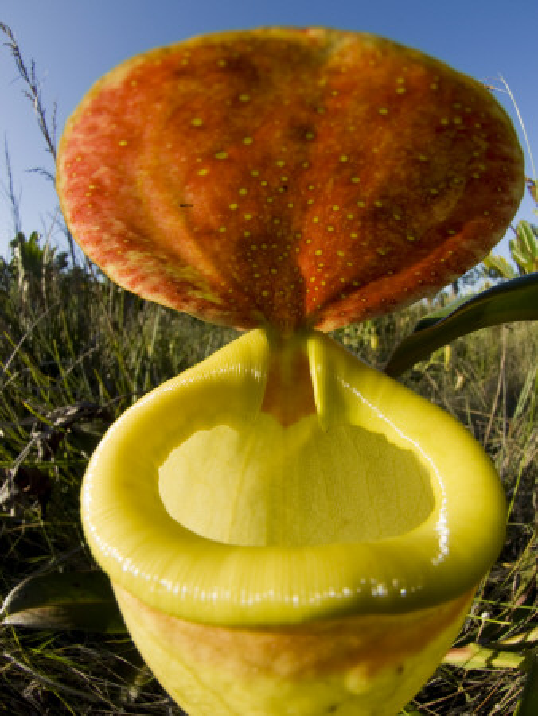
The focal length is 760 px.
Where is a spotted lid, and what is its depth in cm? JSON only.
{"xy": [287, 175], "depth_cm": 10.5}
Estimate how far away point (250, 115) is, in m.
0.095
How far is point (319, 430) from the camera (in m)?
0.122
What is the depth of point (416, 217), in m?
0.108
